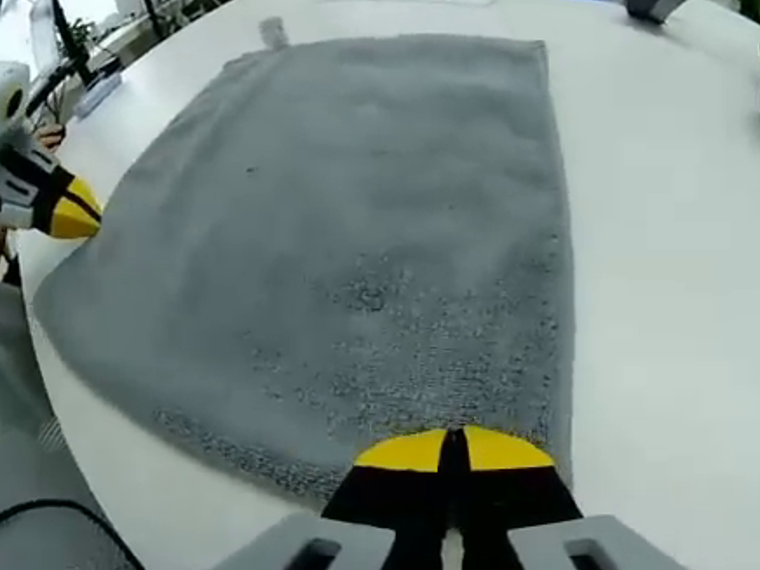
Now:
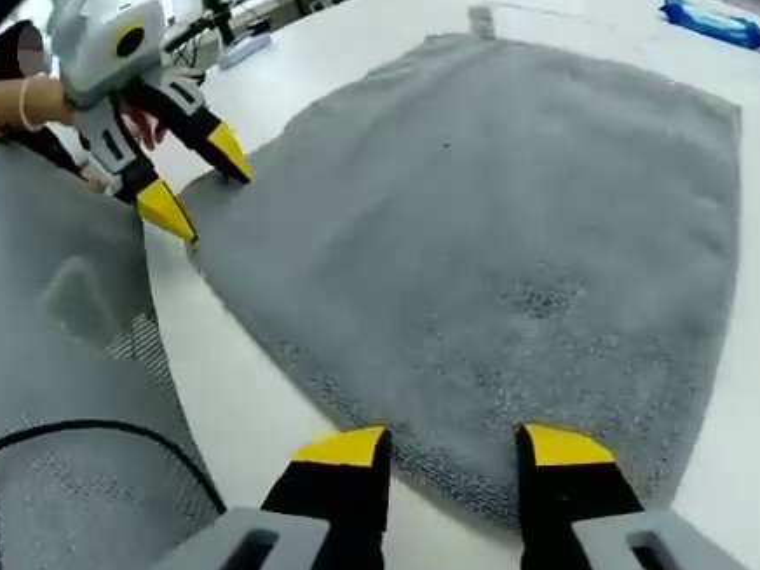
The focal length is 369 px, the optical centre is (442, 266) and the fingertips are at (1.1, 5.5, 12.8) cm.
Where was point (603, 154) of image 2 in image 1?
[407, 128]
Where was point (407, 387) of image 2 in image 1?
[272, 417]
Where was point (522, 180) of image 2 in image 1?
[332, 177]
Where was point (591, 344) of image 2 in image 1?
[434, 318]
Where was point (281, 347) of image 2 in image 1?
[155, 414]
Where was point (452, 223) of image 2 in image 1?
[274, 240]
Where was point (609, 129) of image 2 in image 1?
[409, 103]
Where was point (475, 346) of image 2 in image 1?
[322, 357]
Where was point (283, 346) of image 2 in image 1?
[157, 412]
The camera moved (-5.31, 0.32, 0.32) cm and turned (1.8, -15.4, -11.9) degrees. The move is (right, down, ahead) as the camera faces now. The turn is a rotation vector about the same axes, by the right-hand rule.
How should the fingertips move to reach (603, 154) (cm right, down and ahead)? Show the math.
Match in image 1: (407, 128)
Lens distortion: too large to triangulate
Depth ≈ 20.8 cm
Right of the camera ≈ 10.1 cm
Down from the camera ≈ -7.0 cm
Offset = (right, down, depth) − fingertips = (10.1, -7.0, 20.8) − (1.1, 5.5, 12.8) = (9.0, -12.5, 8.0) cm
Between the fingers? no
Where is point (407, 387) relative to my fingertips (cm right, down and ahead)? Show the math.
Match in image 1: (272, 417)
Lens distortion: too large to triangulate
Depth ≈ 14.3 cm
Right of the camera ≈ -1.4 cm
Down from the camera ≈ 4.9 cm
Offset = (right, down, depth) − fingertips = (-1.4, 4.9, 14.3) − (1.1, 5.5, 12.8) = (-2.5, -0.6, 1.5) cm
Between the fingers? no
